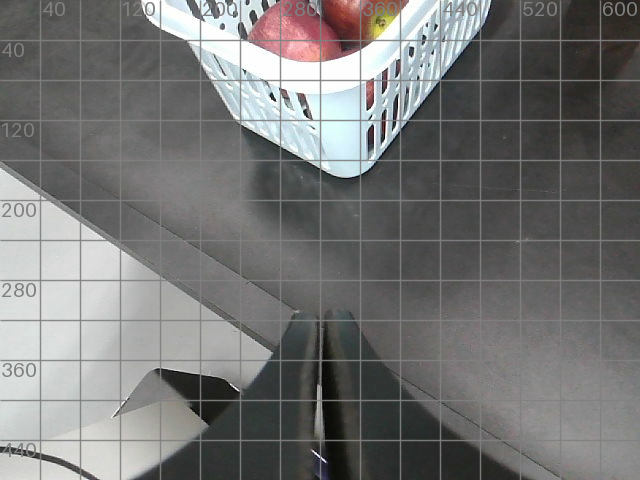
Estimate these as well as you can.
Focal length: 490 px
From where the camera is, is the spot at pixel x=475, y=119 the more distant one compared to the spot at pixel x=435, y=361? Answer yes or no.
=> Yes.
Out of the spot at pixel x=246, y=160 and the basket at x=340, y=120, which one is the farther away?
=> The spot at pixel x=246, y=160.
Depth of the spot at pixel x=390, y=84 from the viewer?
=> 32.1 centimeters.
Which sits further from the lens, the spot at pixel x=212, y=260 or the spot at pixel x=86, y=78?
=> The spot at pixel x=86, y=78.
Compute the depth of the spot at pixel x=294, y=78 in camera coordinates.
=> 27.6 centimeters.
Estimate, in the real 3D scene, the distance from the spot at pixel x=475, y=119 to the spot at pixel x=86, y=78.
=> 38.8 centimeters.
